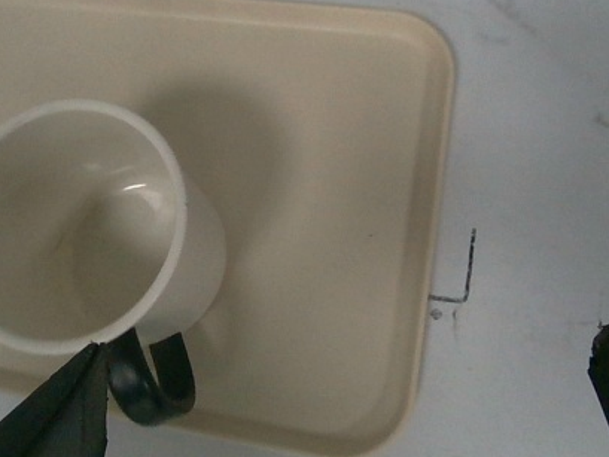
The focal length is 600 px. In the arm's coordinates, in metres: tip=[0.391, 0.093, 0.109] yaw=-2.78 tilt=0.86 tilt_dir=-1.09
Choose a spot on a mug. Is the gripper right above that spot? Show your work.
Mug: at (79, 240)
Spot straight below the gripper: (344, 392)
Gap right in the picture: about -0.133 m
Gap up in the picture: about 0.072 m
Picture right, in the arm's axes = (cos(yaw), sin(yaw)) = (cos(-2.78), sin(-2.78)) = (-0.935, -0.354)
Picture up, in the arm's axes = (-sin(yaw), cos(yaw)) = (0.354, -0.935)
Move = gap right * picture right + gap up * picture up = -0.133 * (-0.935, -0.354) + 0.072 * (0.354, -0.935) = (0.150, -0.020) m
Goal = tip + move = (0.391, 0.093) + (0.150, -0.020) = (0.541, 0.073) m
Distance to move = sqrt(0.150^2 + (-0.020)^2) = 0.151 m
Lined up (within 0.02 m)? 0.151 >= 0.02, so no
